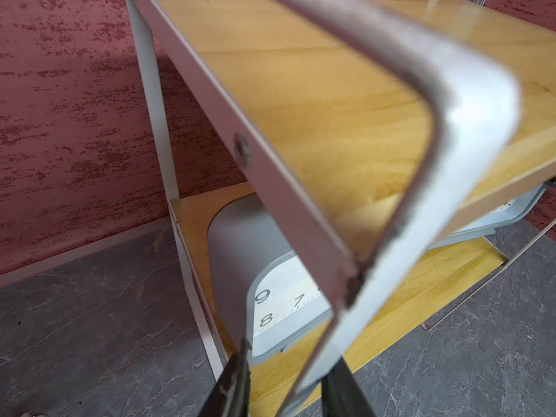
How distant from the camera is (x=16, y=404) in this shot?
0.29 metres

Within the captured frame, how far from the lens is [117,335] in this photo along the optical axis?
1.117 feet

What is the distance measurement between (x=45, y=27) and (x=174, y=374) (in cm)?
35.2

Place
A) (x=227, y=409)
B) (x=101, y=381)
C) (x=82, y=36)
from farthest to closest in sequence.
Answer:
(x=101, y=381), (x=82, y=36), (x=227, y=409)

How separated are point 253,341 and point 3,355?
1.084 ft

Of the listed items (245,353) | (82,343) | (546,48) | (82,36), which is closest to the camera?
(245,353)

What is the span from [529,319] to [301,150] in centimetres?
56.9

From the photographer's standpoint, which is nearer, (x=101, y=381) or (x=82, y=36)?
(x=82, y=36)

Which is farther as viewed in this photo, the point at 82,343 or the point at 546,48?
the point at 82,343

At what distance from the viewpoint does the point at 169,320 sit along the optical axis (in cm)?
36.0

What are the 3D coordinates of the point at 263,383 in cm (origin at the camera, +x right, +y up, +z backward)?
(-0.9, -10.7, -18.4)

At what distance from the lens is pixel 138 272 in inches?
15.66

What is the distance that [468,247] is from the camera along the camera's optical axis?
28.6 cm

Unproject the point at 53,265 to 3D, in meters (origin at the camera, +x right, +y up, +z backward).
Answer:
(-0.306, -0.073, -0.389)

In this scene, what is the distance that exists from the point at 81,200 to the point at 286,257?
1.236 ft

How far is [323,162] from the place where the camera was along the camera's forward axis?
0.206 feet

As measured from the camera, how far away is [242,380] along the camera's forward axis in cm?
8.3

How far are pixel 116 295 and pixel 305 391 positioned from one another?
36.8cm

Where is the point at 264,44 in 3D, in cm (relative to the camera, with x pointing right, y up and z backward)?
(-0.5, 5.8, -10.5)

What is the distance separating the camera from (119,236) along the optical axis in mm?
434

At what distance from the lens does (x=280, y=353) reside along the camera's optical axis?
0.647ft

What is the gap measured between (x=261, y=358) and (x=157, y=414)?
0.629 feet

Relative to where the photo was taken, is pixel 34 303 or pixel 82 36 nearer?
pixel 82 36
